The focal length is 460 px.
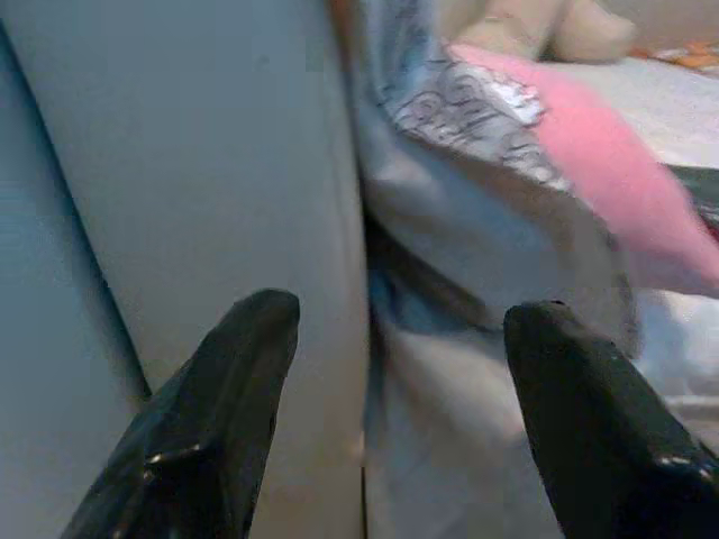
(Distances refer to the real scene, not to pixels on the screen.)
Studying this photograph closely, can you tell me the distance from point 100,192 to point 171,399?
0.561 feet

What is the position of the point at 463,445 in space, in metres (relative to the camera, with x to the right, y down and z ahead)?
(0.063, 0.110, 0.289)

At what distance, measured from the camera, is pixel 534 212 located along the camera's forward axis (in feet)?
0.760

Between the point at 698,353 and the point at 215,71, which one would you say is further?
the point at 698,353

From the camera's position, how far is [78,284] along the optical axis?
0.223 metres

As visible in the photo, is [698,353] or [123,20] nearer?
[123,20]

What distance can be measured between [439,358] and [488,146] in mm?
135

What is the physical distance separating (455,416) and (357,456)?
0.318ft

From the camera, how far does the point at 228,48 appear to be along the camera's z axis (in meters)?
0.173

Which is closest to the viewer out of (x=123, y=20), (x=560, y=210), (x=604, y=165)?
(x=123, y=20)

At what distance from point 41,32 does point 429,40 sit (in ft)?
0.529

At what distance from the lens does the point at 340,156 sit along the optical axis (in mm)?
217

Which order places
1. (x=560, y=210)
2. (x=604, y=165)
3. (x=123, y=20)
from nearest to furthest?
(x=123, y=20)
(x=560, y=210)
(x=604, y=165)

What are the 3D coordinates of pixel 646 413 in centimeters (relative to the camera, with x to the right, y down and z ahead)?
(3.8, 1.9, 6.1)

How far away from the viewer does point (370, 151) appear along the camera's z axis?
0.229 meters

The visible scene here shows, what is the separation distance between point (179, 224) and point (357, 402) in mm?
169

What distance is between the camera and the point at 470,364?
28.5 cm

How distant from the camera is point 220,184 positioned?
7.94 inches

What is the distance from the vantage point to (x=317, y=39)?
7.33 inches

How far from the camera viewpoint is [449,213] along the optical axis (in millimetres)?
246

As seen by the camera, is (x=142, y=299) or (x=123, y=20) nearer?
(x=123, y=20)

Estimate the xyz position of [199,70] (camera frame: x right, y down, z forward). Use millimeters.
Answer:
(-64, -78, 175)

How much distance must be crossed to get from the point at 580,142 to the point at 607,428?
0.919 ft
